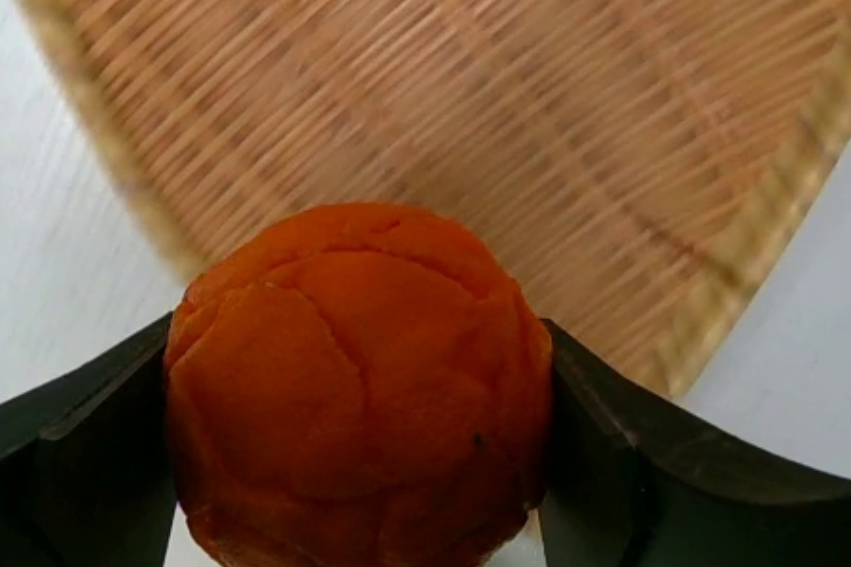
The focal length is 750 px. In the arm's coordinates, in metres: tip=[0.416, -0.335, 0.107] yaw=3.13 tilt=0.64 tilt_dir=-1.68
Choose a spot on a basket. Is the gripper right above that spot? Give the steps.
Basket: pixel (582, 23)
Spot straight below the gripper: (358, 333)
Error right in the picture ≈ 0.066 m
Error up in the picture ≈ 0.063 m
Picture right, in the arm's axes = (cos(yaw), sin(yaw)) = (cos(3.13), sin(3.13)) = (-1.000, 0.012)
Picture up, in the arm's axes = (-sin(yaw), cos(yaw)) = (-0.012, -1.000)
Move = error right * picture right + error up * picture up = 0.066 * (-1.000, 0.012) + 0.063 * (-0.012, -1.000) = (-0.067, -0.062) m
New position = tip + move = (0.416, -0.335) + (-0.067, -0.062) = (0.349, -0.397) m
Length of the move = sqrt((-0.067)^2 + (-0.062)^2) = 0.091 m
Lined up (within 0.02 m)? 0.091 >= 0.02, so no
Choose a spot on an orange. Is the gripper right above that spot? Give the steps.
Orange: pixel (359, 365)
Spot straight below the gripper: (358, 333)
Error right in the picture ≈ -0.001 m
Error up in the picture ≈ 0.012 m (as if seen from straight overhead; perspective puts the point's pixel below the landing spot)
Picture right, in the arm's axes = (cos(yaw), sin(yaw)) = (cos(3.13), sin(3.13)) = (-1.000, 0.012)
Picture up, in the arm's axes = (-sin(yaw), cos(yaw)) = (-0.012, -1.000)
Move = error right * picture right + error up * picture up = -0.001 * (-1.000, 0.012) + 0.012 * (-0.012, -1.000) = (0.001, -0.012) m
New position = tip + move = (0.416, -0.335) + (0.001, -0.012) = (0.417, -0.347) m
Length of the move = sqrt(0.001^2 + (-0.012)^2) = 0.012 m
Lined up (within 0.02 m)? 0.012 < 0.02, so yes
